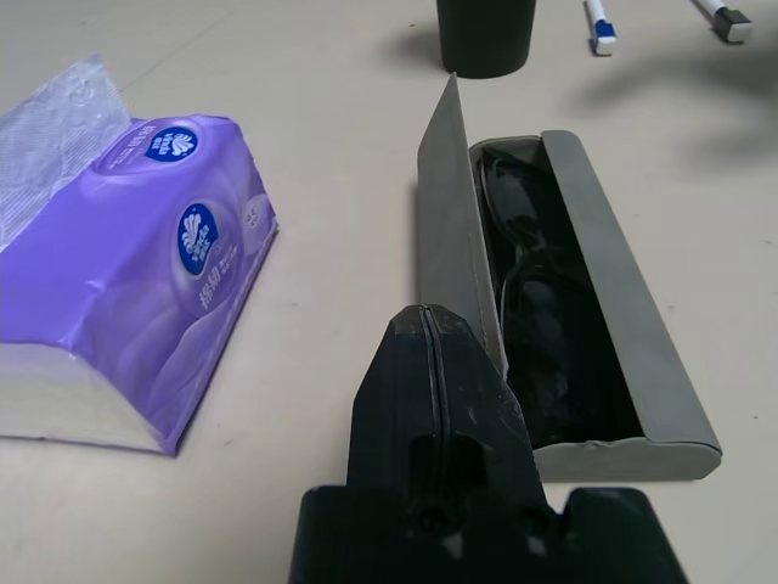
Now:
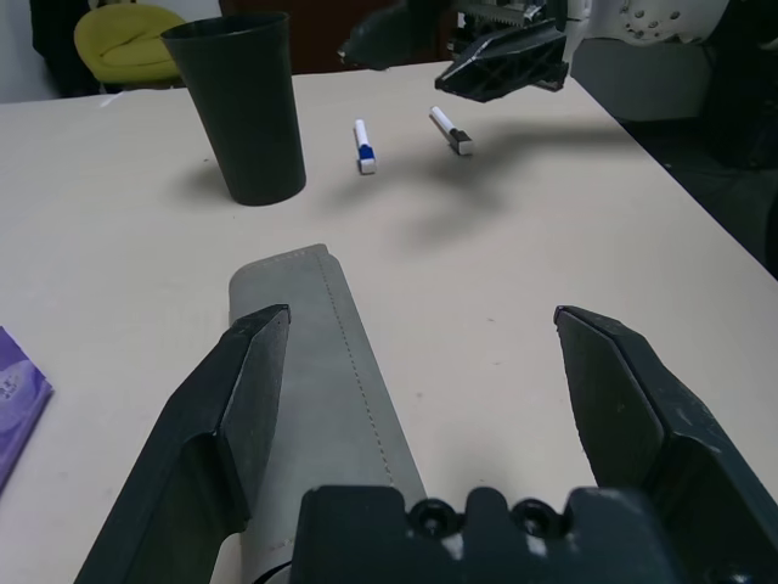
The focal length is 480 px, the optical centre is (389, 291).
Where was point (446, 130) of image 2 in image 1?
[710, 10]
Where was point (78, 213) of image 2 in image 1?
[289, 67]
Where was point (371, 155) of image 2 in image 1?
[611, 32]
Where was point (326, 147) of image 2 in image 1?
[550, 22]
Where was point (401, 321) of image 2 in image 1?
[644, 225]
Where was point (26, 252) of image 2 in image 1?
[245, 99]
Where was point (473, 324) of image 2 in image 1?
[738, 243]
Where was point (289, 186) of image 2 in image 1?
[508, 62]
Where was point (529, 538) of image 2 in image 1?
on the gripper
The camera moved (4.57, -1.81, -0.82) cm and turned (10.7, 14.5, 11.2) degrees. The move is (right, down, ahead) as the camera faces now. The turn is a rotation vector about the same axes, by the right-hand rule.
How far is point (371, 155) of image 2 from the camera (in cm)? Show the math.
Same point in image 1: (611, 32)
Lens distortion: small
With the camera's turn undone = (611, 32) rotated by (-10.7, -14.5, -11.2) degrees = (428, 129)
Shift in x = 428 - 371 = 57 px
Pixels from centre = 428 - 389 = 39 px
Depth = (focal length * move right - pixels from centre * move ahead) / shift = (480 * 4.57 - 39 * (-0.82)) / 57 = (2193.6 - (-31.98)) / 57 = 2225.58 / 57 = 39.0 cm
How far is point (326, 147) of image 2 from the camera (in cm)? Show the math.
Same point in image 1: (550, 22)
Lens distortion: small
With the camera's turn undone = (550, 22) rotated by (-10.7, -14.5, -11.2) degrees = (376, 125)
Shift in x = 376 - 326 = 50 px
Pixels from centre = 376 - 389 = -13 px
Depth = (focal length * move right - pixels from centre * move ahead) / shift = (480 * 4.57 - (-13) * (-0.82)) / 50 = (2193.6 - 10.66) / 50 = 2182.94 / 50 = 43.7 cm
